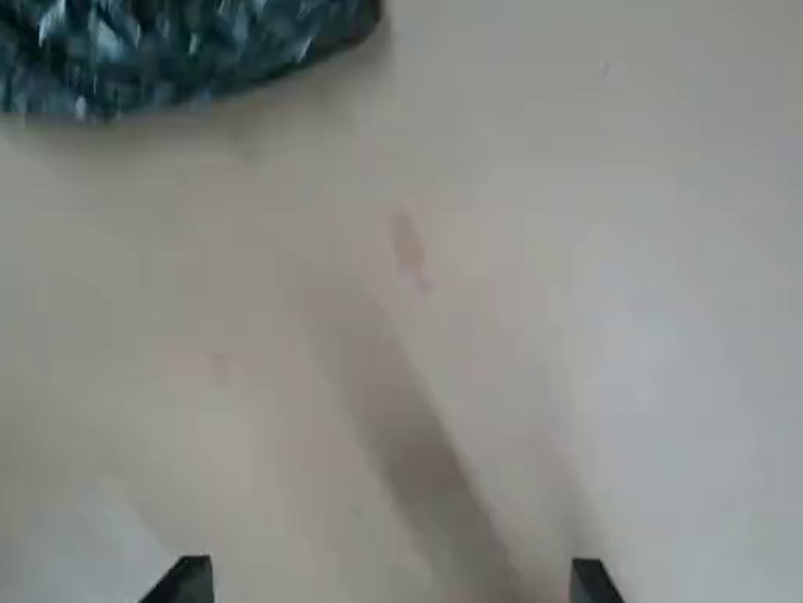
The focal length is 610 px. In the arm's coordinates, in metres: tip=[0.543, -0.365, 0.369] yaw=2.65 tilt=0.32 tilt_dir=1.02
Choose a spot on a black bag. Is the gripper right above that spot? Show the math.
Black bag: at (83, 53)
Going straight down, the gripper lands at: (434, 233)
Offset right in the picture ~ -0.242 m
Offset up in the picture ~ 0.132 m
Picture right, in the arm's axes = (cos(yaw), sin(yaw)) = (cos(2.65), sin(2.65)) = (-0.882, 0.472)
Picture up, in the arm's axes = (-sin(yaw), cos(yaw)) = (-0.472, -0.882)
Move = offset right * picture right + offset up * picture up = -0.242 * (-0.882, 0.472) + 0.132 * (-0.472, -0.882) = (0.151, -0.231) m
Goal = tip + move = (0.543, -0.365) + (0.151, -0.231) = (0.694, -0.596) m
Length of the move = sqrt(0.151**2 + (-0.231)**2) = 0.276 m
Lined up (within 0.02 m)? 0.276 >= 0.02, so no
